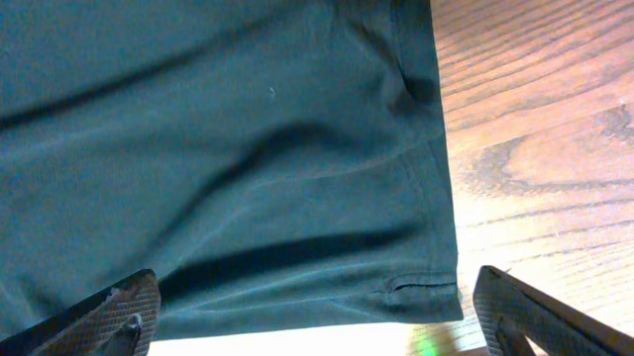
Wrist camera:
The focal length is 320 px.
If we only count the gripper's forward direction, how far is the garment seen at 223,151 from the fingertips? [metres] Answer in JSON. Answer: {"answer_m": 0.129}
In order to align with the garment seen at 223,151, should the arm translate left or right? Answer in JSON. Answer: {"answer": "left"}
